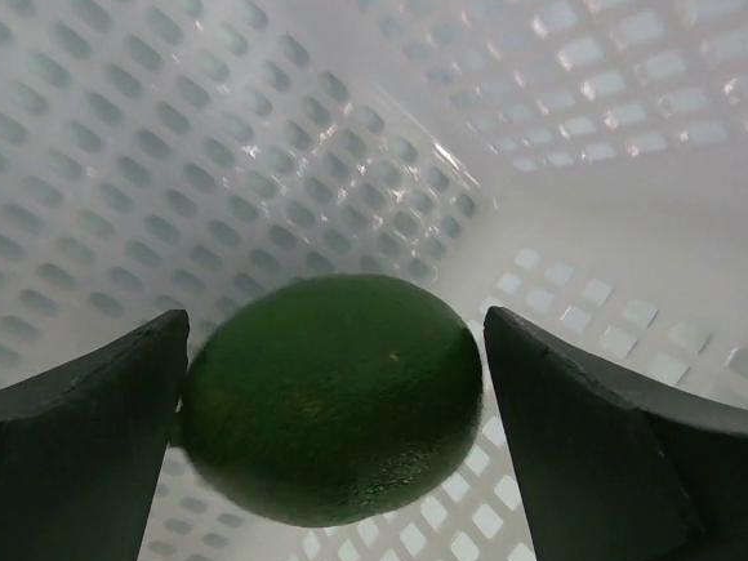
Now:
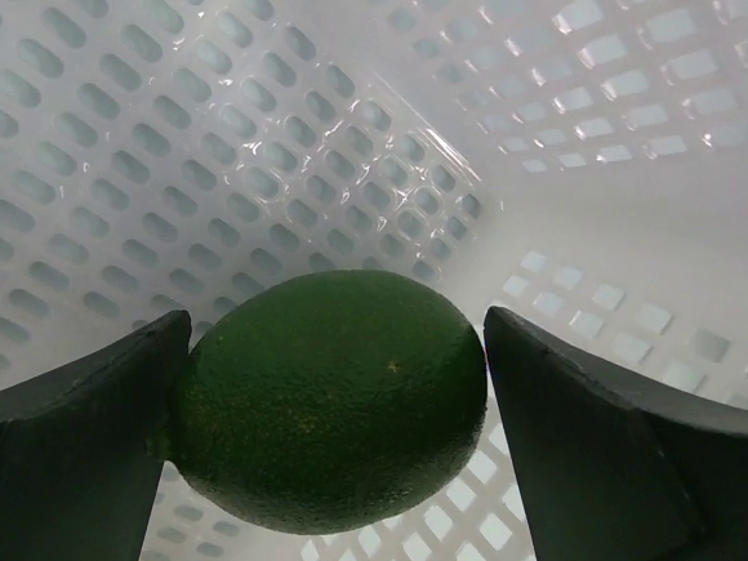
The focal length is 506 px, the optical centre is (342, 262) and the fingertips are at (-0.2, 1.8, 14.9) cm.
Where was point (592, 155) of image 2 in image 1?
[578, 154]
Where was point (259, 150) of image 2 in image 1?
[257, 153]
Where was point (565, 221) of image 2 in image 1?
[556, 218]
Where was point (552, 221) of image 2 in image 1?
[543, 218]
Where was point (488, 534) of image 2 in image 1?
[480, 523]
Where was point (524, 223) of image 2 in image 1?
[516, 221]
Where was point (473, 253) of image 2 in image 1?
[468, 251]
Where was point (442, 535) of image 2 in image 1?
[437, 525]
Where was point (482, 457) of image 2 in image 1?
[477, 449]
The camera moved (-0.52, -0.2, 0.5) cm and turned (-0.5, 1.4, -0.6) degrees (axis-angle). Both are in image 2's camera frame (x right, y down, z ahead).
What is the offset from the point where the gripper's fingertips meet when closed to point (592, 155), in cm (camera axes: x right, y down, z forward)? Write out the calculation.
Match in image 1: (578, 154)
Lens distortion: small
Without the rotation = (578, 154) rotated by (0.5, -1.4, 0.6) degrees = (565, 153)
Parallax in x = 565 - 592 = -27 px
Pixels from centre = 565 - 342 = 223 px
Depth = (focal length * move right - pixels from centre * move ahead) / parallax = (506 * (-0.52) - 223 * 0.5) / (-27) = (-263.12 - 111.5) / (-27) = -374.62 / (-27) = 13.9 cm
Right of the camera = (x - centre x) * depth / focal length = (592 - 342) * 13.9 / 506 = 6.9 cm
Down from the camera = (y - centre y) * depth / focal length = (155 - 262) * 13.9 / 506 = -2.9 cm
Offset = (right, down, depth) - fingertips = (6.9, -2.9, 13.9) - (-0.2, 1.8, 14.9) = (7.1, -4.7, -1.0) cm
Between the fingers? no
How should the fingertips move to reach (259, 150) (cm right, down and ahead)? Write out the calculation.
Match in image 1: (257, 153)
Lens distortion: small
Without the rotation = (257, 153) rotated by (0.5, -1.4, 0.6) degrees = (245, 147)
Parallax in x = 245 - 259 = -14 px
Pixels from centre = 245 - 342 = -97 px
Depth = (focal length * move right - pixels from centre * move ahead) / parallax = (506 * (-0.52) - (-97) * 0.5) / (-14) = (-263.12 - (-48.5)) / (-14) = -214.62 / (-14) = 15.3 cm
Right of the camera = (x - centre x) * depth / focal length = (259 - 342) * 15.3 / 506 = -2.5 cm
Down from the camera = (y - centre y) * depth / focal length = (150 - 262) * 15.3 / 506 = -3.4 cm
Offset = (right, down, depth) - fingertips = (-2.5, -3.4, 15.3) - (-0.2, 1.8, 14.9) = (-2.3, -5.2, 0.4) cm
Between the fingers? no
